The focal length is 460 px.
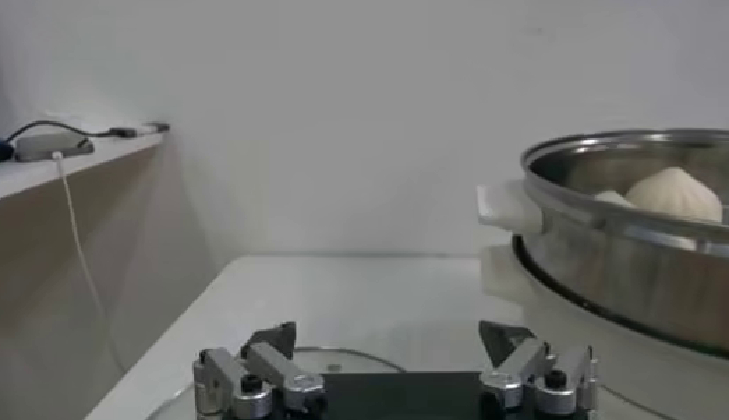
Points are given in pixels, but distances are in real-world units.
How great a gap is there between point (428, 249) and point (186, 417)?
0.418 m

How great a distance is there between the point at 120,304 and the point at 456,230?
624mm

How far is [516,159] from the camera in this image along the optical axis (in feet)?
2.135

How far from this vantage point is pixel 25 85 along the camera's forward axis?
737mm

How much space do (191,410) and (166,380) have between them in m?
0.064

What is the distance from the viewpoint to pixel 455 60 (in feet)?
2.042

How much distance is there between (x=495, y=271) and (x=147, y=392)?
0.365 meters

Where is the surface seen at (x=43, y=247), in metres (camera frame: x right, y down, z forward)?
(-0.576, 0.068, 0.814)

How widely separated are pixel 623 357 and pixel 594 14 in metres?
0.467

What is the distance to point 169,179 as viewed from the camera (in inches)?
29.39

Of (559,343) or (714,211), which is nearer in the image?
(559,343)

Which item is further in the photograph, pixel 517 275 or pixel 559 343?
pixel 517 275

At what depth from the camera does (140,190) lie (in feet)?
2.496

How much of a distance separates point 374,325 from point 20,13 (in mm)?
709

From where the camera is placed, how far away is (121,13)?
26.56 inches

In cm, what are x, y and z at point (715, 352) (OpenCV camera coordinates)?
(18.6, 7.5, 23.7)

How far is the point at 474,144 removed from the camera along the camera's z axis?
0.654 m

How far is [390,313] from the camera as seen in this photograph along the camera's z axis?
566 mm

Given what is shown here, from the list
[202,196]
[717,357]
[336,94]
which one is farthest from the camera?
[202,196]

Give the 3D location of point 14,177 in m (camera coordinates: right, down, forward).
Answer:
(-0.362, -0.033, 0.470)

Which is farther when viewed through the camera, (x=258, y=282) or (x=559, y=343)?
(x=258, y=282)

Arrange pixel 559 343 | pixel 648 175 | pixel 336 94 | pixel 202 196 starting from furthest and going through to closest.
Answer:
1. pixel 202 196
2. pixel 336 94
3. pixel 648 175
4. pixel 559 343

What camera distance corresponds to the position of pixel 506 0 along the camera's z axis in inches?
23.16
